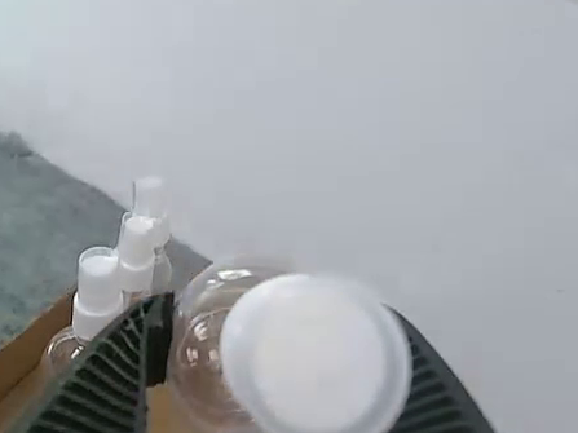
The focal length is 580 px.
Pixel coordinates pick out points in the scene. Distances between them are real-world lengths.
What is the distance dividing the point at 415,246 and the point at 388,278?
0.04 metres

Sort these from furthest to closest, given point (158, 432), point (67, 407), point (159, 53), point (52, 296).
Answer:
1. point (159, 53)
2. point (52, 296)
3. point (158, 432)
4. point (67, 407)

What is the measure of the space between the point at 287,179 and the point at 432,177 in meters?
0.14

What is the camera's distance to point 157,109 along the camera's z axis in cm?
62.0

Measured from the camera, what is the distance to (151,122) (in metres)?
0.63

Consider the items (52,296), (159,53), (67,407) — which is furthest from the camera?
(159,53)

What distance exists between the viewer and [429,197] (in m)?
0.53

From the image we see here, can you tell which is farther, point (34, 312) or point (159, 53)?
point (159, 53)

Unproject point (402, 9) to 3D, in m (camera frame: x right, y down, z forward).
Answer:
(0.097, -0.176, 0.490)

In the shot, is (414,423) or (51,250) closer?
(414,423)

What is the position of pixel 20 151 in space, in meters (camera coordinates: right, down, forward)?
(-0.318, -0.077, 0.689)

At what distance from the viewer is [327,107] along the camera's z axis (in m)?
0.54

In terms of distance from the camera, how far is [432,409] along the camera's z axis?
0.306ft

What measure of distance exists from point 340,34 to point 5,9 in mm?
403

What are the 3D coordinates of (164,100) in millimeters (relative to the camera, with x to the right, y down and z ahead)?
(-132, -123, 613)

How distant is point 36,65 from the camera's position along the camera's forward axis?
66.6 centimetres

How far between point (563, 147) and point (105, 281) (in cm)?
37.7

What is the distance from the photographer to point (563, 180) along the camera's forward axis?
0.48 m

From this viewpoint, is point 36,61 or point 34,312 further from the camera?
point 36,61

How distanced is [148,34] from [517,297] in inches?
17.41

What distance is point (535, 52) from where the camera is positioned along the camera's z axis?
461 mm

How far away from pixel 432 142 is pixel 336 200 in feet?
0.35

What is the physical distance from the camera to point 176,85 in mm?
602
